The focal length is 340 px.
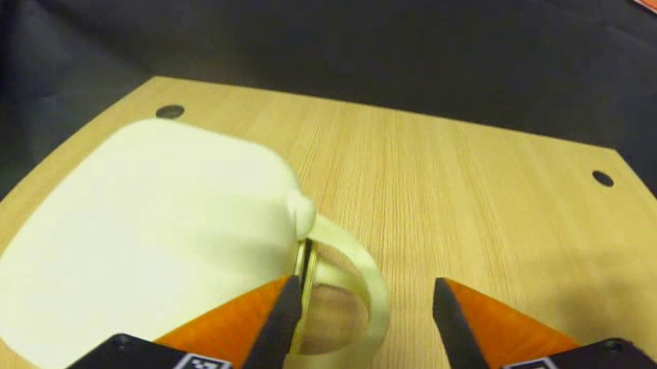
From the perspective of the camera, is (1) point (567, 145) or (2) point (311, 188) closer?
(2) point (311, 188)

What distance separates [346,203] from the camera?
470 mm

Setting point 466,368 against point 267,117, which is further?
point 267,117

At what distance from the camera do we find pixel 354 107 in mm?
679

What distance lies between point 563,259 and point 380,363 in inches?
12.31

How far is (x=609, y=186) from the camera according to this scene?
51.9 centimetres

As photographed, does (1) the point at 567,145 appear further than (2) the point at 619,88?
Yes

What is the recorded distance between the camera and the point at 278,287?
14.4 cm

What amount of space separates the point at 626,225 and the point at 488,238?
318mm

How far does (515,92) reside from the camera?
22.90 inches

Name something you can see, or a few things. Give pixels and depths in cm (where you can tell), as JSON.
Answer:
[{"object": "small cream suitcase", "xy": [143, 230]}, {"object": "wooden table", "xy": [499, 199], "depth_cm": 48.6}]

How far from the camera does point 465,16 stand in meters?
0.469

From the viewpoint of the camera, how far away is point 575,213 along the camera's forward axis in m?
0.460

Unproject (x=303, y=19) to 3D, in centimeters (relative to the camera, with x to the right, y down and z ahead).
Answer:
(-5.3, -33.4, 53.3)

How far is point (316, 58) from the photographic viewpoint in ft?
1.976

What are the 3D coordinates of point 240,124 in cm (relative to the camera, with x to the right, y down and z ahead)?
(-16.9, -12.4, 60.6)

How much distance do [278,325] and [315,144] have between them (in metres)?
0.479

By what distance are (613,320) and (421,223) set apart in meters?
0.333
